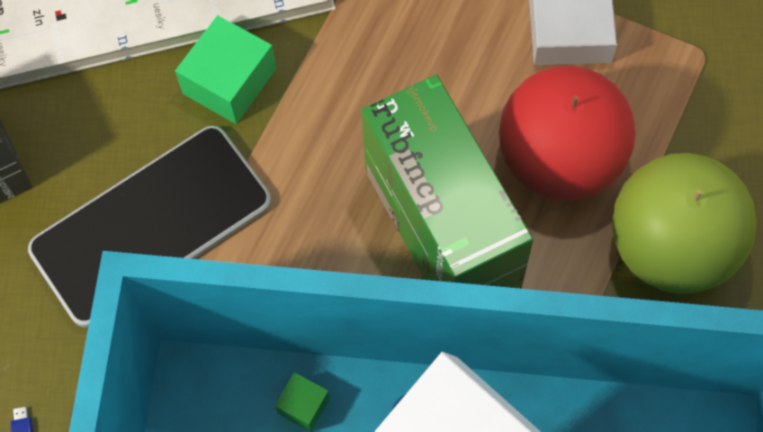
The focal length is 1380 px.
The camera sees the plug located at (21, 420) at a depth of 0.808 m.
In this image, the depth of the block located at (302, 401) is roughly 0.789 m.
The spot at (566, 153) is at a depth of 0.795 m.
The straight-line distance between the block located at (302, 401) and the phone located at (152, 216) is 0.155 m.
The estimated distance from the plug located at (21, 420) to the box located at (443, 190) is 0.284 m.
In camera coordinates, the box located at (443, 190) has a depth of 0.761 m.
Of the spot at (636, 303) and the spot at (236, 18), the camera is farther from the spot at (236, 18).
